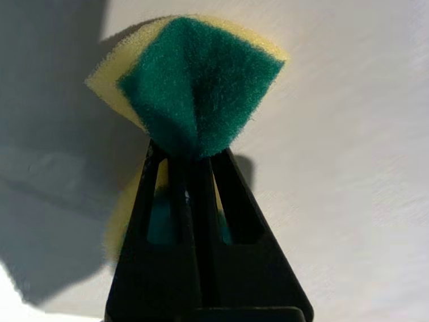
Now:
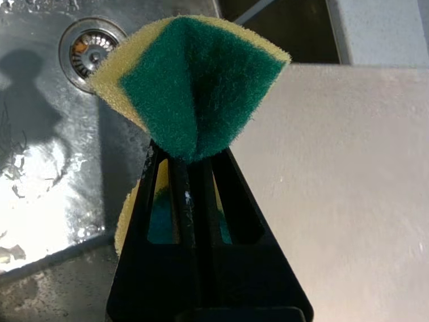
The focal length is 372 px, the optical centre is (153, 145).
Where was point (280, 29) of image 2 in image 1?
out of view
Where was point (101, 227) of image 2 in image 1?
[55, 141]
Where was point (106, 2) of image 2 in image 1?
out of view
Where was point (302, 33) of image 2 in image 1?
out of view
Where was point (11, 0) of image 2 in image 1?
out of view
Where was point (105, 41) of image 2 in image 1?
out of view
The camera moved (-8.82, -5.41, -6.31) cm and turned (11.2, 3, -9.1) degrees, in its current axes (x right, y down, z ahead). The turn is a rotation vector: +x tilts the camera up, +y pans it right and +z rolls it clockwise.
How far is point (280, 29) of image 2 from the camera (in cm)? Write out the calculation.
In image 1: out of view, so can't triangulate
Depth ≈ 55.3 cm
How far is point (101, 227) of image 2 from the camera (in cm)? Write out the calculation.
In image 1: (55, 141)
Lens distortion: small
With the camera's turn undone = (55, 141) rotated by (-11.2, -3, 9.1) degrees = (29, 197)
Shift in x = 29 - 101 = -72 px
Pixels from centre = 29 - 153 = -124 px
Depth = (focal length * move right - pixels from centre * move ahead) / shift = (372 * (-8.82) - (-124) * (-6.31)) / (-72) = (-3281.04 - 782.44) / (-72) = -4063.48 / (-72) = 56.4 cm
